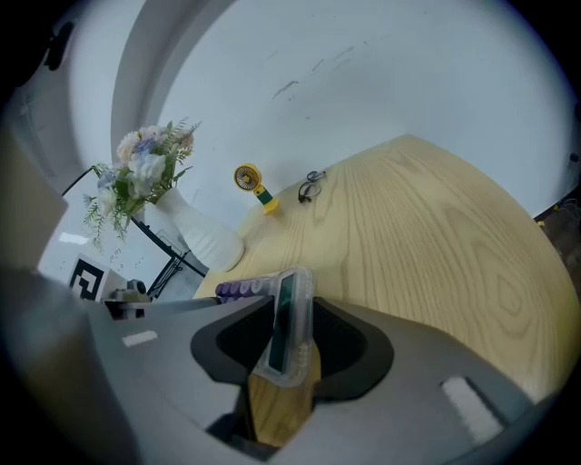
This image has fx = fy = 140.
1. Where in the image do you see a small yellow fan, and how far from the camera (in centimeters)? If it isn't there, say absent.
(251, 179), 35cm
